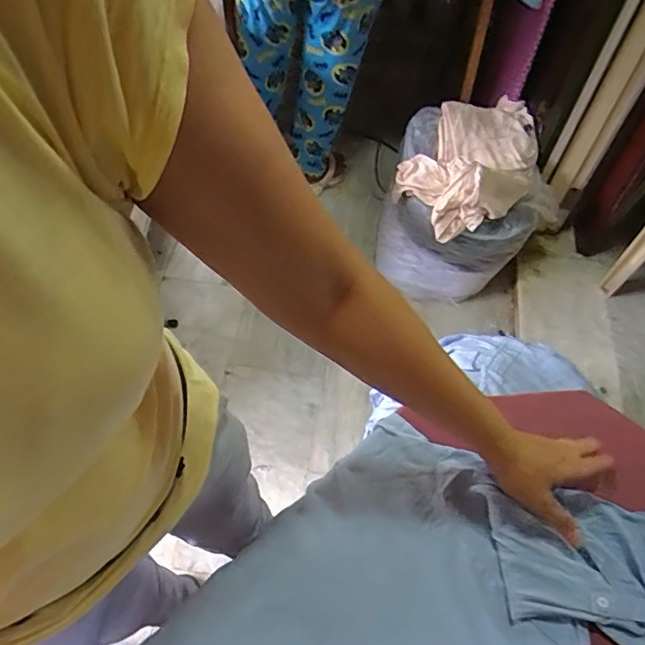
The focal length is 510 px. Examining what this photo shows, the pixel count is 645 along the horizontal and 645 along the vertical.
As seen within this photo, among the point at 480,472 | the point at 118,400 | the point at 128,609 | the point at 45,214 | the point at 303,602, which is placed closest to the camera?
the point at 45,214

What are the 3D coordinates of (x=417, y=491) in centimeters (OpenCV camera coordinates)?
(10.5, 18.7, 55.0)

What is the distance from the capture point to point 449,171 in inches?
58.45

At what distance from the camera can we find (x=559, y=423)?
2.019ft

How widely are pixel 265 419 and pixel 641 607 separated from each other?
1.151 metres

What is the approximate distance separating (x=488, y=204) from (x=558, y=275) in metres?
0.453

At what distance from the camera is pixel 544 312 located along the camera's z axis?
166.9 centimetres

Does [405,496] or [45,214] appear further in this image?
[405,496]

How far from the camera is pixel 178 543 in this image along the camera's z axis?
4.112ft

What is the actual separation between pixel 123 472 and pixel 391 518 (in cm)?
29.4

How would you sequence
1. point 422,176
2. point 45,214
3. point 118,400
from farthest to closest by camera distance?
point 422,176 > point 118,400 > point 45,214

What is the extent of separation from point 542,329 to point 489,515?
50.77 inches

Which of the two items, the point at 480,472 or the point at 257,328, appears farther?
the point at 257,328

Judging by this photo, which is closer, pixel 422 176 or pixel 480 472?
pixel 480 472

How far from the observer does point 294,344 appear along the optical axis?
1.551 m

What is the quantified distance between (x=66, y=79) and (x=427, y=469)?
488 mm

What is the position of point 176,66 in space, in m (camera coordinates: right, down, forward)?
(-0.063, -0.110, 0.231)

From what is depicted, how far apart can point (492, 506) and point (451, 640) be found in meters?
0.133

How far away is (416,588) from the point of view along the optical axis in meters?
0.489

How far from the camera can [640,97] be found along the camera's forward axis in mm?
1406

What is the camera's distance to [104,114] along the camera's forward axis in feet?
0.746

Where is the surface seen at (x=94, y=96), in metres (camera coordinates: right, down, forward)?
(-0.094, -0.092, 0.221)

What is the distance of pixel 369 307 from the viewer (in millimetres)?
408
